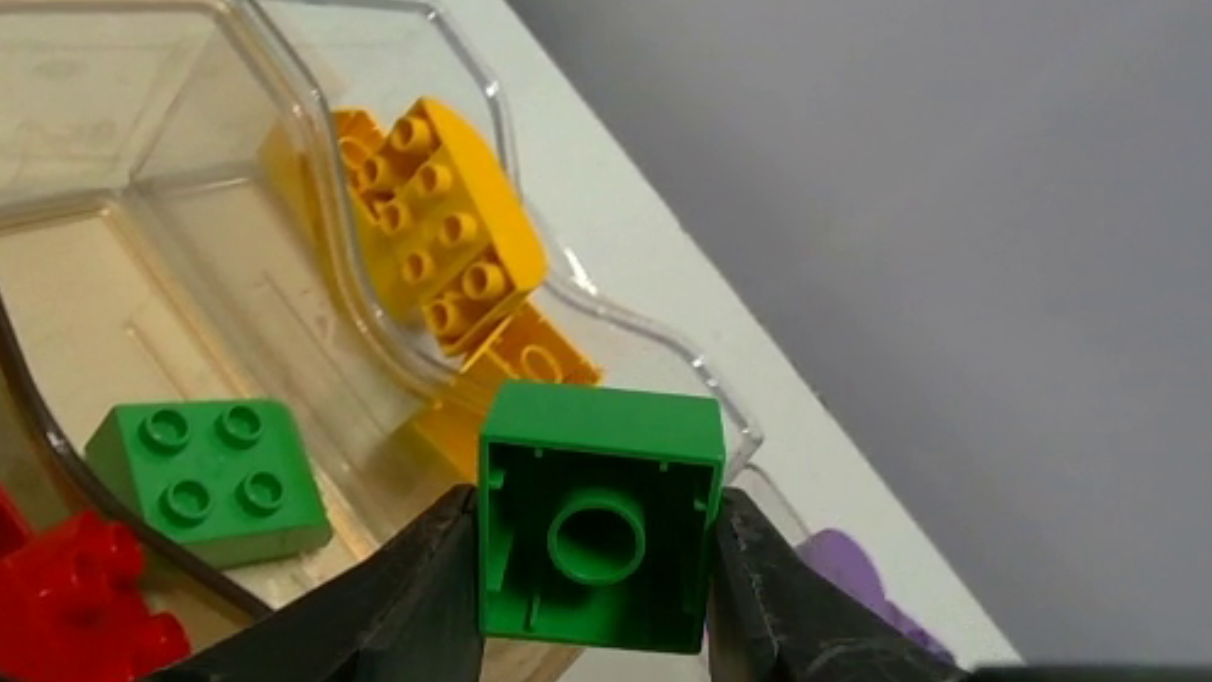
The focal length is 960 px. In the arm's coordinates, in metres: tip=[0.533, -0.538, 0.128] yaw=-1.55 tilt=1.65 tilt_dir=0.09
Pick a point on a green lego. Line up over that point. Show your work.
Green lego: at (597, 502)
Going straight down, the gripper lands at: (597, 510)
Gap right in the image ≈ -0.010 m
Gap up in the image ≈ -0.013 m
Image right, in the arm's axes = (cos(yaw), sin(yaw)) = (cos(-1.55), sin(-1.55)) = (0.021, -1.000)
Image up, in the arm's axes = (-sin(yaw), cos(yaw)) = (1.000, 0.021)
Move = gap right · image right + gap up · image up = -0.010 · (0.021, -1.000) + (-0.013) · (1.000, 0.021) = (-0.013, 0.010) m
Goal = tip + move = (0.533, -0.538) + (-0.013, 0.010) = (0.520, -0.528) m
Length of the move = √((-0.013)² + 0.010²) = 0.016 m
Lined up before moving (within 0.02 m)? 0.016 < 0.02, so yes
